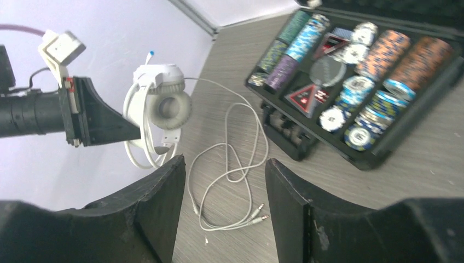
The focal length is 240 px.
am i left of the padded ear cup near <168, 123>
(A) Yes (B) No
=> B
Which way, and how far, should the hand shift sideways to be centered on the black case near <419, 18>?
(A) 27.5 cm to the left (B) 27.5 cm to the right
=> B
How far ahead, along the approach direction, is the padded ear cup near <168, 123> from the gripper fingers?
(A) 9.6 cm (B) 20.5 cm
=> B
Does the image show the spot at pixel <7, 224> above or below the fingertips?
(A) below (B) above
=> A
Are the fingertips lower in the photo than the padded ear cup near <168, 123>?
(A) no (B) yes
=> B
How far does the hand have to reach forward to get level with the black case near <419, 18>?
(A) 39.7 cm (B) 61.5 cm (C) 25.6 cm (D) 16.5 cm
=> C
